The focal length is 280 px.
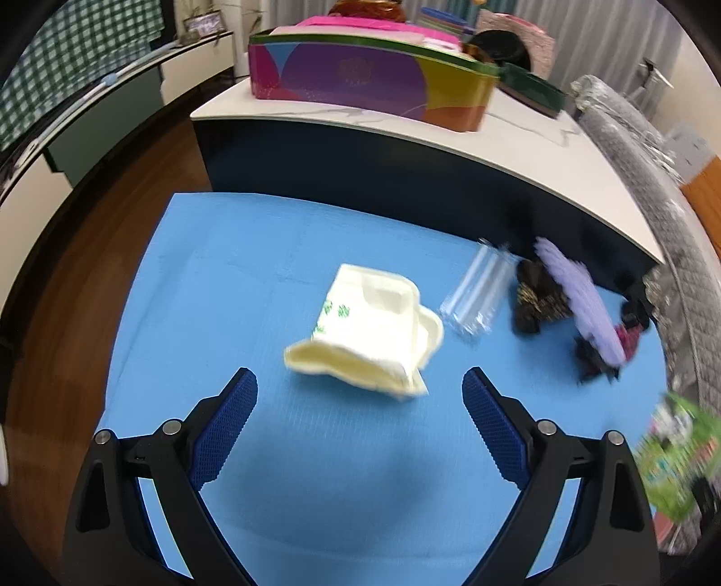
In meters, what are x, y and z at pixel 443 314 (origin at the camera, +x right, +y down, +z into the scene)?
(0.071, 0.018, 0.231)

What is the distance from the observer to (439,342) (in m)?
0.216

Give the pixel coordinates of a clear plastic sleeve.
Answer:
[473,297]

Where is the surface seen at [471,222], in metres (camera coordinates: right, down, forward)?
(0.108, -0.072, 0.253)

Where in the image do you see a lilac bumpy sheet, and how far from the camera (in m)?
[581,299], 0.158 m

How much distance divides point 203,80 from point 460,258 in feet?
4.955

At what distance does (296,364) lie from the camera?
0.463 ft

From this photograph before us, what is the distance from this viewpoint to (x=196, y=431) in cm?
6.4

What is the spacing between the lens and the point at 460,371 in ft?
0.688

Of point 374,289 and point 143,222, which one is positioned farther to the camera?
point 143,222

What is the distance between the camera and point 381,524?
0.147 meters

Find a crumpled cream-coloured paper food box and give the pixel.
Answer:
[365, 333]

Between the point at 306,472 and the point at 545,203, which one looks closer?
the point at 306,472

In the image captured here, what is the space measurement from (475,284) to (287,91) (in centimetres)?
26.2

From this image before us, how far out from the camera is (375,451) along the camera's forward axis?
0.573 feet

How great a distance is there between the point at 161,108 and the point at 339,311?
131.9cm

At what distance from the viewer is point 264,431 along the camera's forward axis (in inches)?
6.83

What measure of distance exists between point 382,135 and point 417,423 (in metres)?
0.230

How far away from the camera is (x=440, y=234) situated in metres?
0.273

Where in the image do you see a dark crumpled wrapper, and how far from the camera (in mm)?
[536,299], 220 mm

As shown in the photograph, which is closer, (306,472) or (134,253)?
(306,472)
